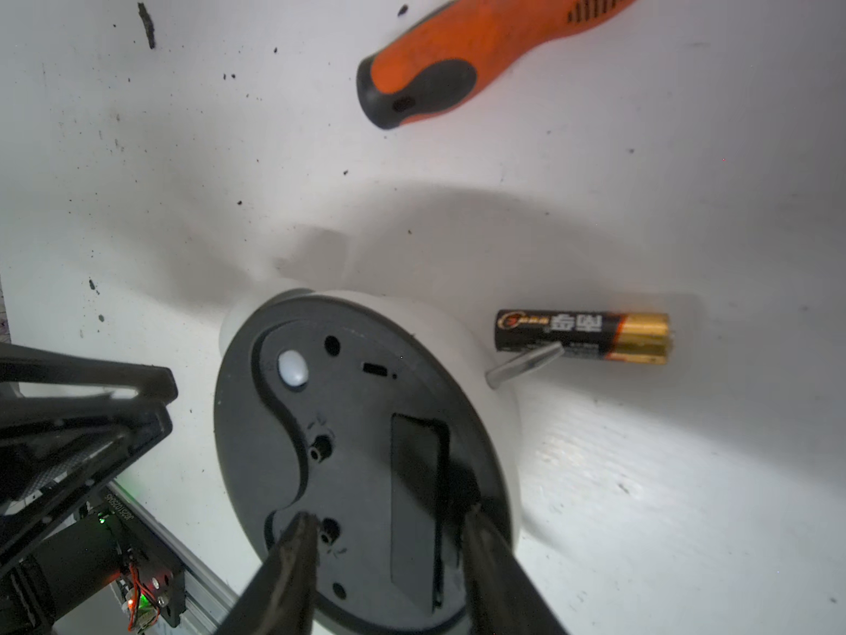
Counting only the direction the gripper points, the orange-and-black screwdriver at (468, 50) is ahead of the jaw tips by 6.6 cm.
The up/down offset of the orange-and-black screwdriver at (468, 50) from the tool axis, in the gripper's frame, is 10.7 cm up.
To grasp the battery at (585, 338), the jaws have to slide right.
Lining my fingers up with the orange-and-black screwdriver at (468, 50) takes a sideways move of 2.4 cm to the right.
